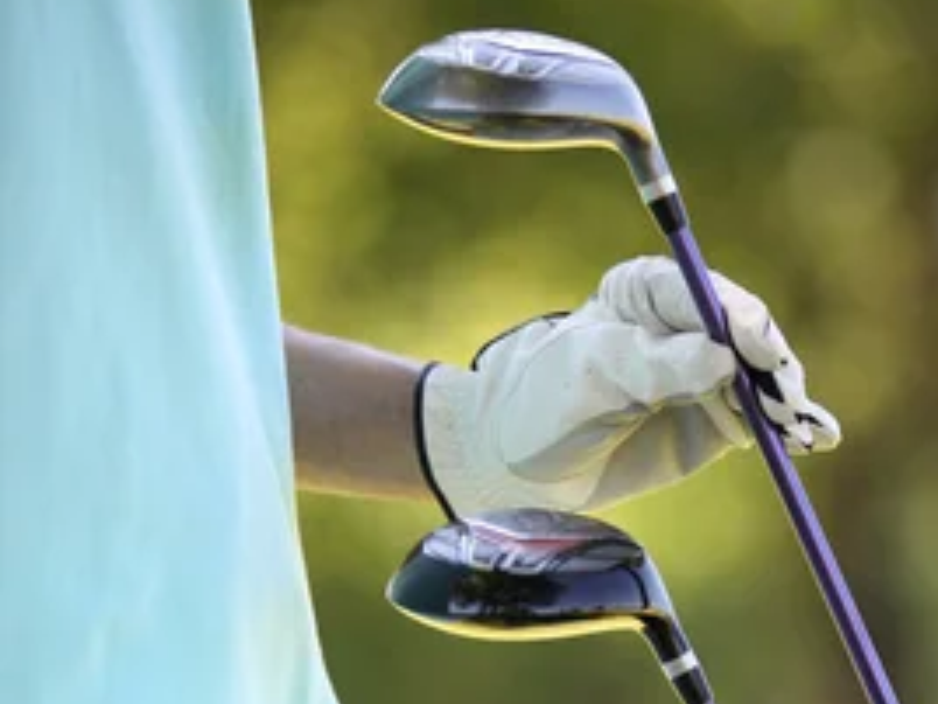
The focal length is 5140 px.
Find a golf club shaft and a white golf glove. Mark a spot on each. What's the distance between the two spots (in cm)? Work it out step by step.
Golf club shaft: at (855, 625), depth: about 190.0 cm
White golf glove: at (607, 397), depth: about 198.8 cm
Difference in the image plane: about 13.1 cm
Depth difference = 198.8 - 190.0 = 8.8 cm
Total distance = sqrt(difference in the image plane^2 + depth difference^2) = sqrt(13.1^2 + 8.8^2) = 15.8 cm
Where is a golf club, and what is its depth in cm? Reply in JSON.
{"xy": [617, 120], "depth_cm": 190.9}
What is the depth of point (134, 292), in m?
1.851
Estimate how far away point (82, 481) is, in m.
1.824
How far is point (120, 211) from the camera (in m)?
1.851
